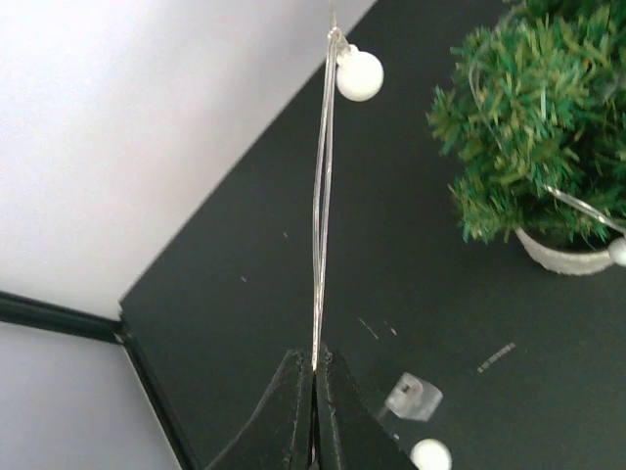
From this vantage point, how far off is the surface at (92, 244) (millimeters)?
It's about 562 millimeters away.
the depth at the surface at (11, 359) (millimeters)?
Close to 468 millimeters.
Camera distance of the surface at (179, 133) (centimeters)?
Looks like 55.8 centimeters.
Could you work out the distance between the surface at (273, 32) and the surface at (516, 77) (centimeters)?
Estimated: 48.1 centimeters.
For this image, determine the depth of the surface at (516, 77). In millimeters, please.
Approximately 173 millimeters.
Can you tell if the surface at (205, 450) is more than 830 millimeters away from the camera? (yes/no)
No.
